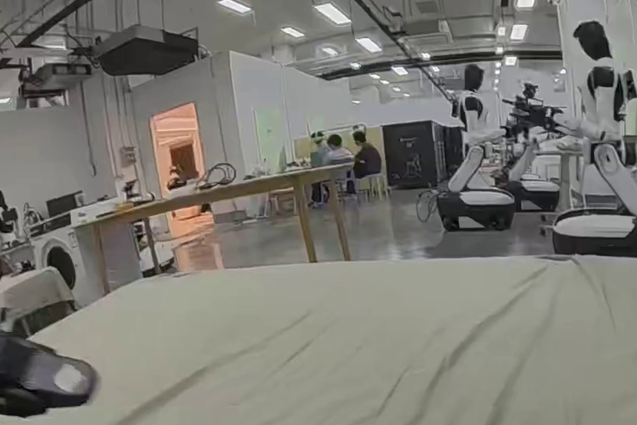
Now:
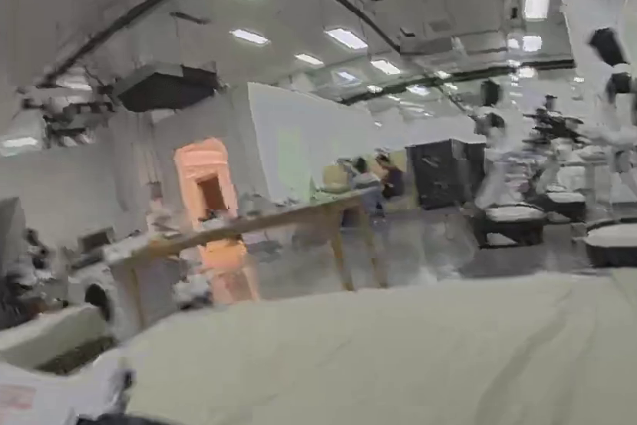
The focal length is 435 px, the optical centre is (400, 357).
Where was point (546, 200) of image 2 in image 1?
[519, 187]
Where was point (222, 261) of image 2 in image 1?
[190, 230]
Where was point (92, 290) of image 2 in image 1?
[55, 254]
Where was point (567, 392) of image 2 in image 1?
[519, 368]
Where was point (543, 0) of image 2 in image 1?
out of view
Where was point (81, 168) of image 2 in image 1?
[54, 131]
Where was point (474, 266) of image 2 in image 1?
[441, 247]
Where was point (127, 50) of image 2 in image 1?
[111, 12]
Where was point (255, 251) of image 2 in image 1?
[223, 221]
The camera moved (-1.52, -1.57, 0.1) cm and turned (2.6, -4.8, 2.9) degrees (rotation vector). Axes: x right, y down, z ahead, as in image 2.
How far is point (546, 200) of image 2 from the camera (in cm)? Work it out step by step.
Same point in image 1: (519, 187)
Lens distortion: too large to triangulate
Depth by eye: about 447.6 cm
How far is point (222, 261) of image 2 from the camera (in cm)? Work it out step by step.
Same point in image 1: (190, 230)
Lens distortion: too large to triangulate
Depth by eye: about 712.6 cm
